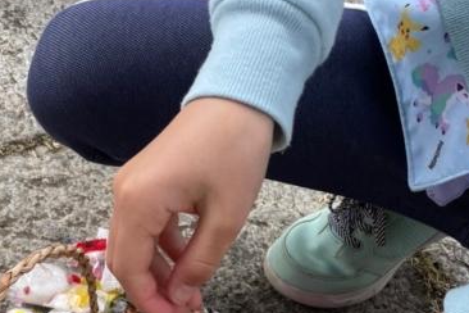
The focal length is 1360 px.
The width across the mint green sneaker at (342, 253) works out to 61 millimetres.
Between the sweatshirt cuff at (260, 58) and the mint green sneaker at (342, 253), the one that comes first in depth is the sweatshirt cuff.
